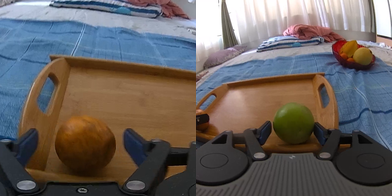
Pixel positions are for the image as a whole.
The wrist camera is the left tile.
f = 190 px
Q: From this photo, how wide is the orange seen at <85, 145>?
A: 5.0 centimetres
Q: Of the orange seen at <85, 145> and the wooden tray seen at <153, 98>, which one is farther from the camera?
A: the wooden tray
Q: What distance separates the orange seen at <85, 145> from the wooden tray seen at <153, 98>?
A: 17.6 centimetres
